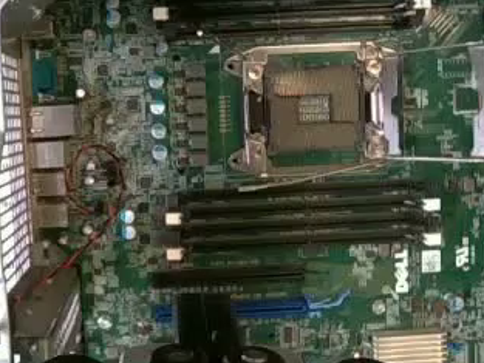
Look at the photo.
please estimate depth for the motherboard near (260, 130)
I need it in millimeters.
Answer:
The depth is 355 millimeters.
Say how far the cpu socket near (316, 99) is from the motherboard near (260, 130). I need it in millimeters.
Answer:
approx 37 millimeters
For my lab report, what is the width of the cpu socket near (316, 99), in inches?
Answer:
My estimate is 3.3 inches.
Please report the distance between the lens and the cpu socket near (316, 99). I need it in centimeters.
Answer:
I'd estimate 35.5 centimeters.
